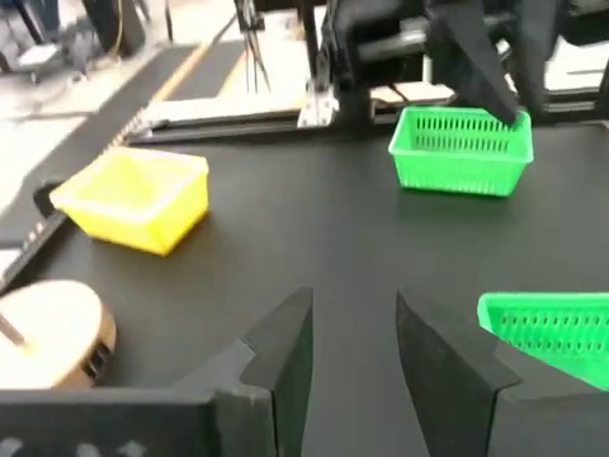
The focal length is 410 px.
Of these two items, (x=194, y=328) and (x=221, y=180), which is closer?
(x=194, y=328)

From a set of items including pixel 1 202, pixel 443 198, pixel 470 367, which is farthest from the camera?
pixel 443 198

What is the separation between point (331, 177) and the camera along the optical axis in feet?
1.820

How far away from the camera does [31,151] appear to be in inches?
94.87

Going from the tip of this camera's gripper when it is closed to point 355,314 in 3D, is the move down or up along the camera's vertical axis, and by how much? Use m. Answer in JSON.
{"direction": "down", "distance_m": 0.061}

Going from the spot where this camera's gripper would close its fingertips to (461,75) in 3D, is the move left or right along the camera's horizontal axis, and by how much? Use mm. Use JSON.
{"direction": "right", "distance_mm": 87}

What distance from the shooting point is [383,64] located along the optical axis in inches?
11.72

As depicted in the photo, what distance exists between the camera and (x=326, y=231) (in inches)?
18.64

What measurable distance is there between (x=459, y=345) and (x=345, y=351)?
0.997 ft

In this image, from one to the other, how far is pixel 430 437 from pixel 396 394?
265mm

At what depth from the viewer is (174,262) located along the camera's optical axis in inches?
18.40

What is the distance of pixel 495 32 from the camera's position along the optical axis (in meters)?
0.261

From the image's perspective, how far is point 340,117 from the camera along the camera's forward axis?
0.612 metres

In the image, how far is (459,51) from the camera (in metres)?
0.257

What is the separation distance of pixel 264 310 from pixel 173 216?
0.516 feet

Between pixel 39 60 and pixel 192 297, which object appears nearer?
pixel 192 297

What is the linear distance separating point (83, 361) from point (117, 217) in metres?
0.157

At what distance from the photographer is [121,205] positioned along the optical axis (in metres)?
0.541

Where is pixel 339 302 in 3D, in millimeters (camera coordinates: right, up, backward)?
(34, -72, -399)

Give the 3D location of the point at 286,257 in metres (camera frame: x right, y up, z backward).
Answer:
(-0.020, -0.031, -0.452)

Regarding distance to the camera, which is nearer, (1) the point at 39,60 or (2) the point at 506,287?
(2) the point at 506,287

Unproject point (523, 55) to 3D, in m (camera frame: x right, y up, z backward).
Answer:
(0.135, 0.107, -0.248)

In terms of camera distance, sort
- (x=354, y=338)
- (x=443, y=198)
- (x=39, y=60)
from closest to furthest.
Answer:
(x=354, y=338) < (x=443, y=198) < (x=39, y=60)

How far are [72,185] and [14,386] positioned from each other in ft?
0.795

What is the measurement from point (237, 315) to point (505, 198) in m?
0.332

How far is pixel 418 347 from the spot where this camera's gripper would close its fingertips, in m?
0.026

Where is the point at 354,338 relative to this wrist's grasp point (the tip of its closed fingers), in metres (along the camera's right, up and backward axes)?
(0.032, -0.079, -0.260)
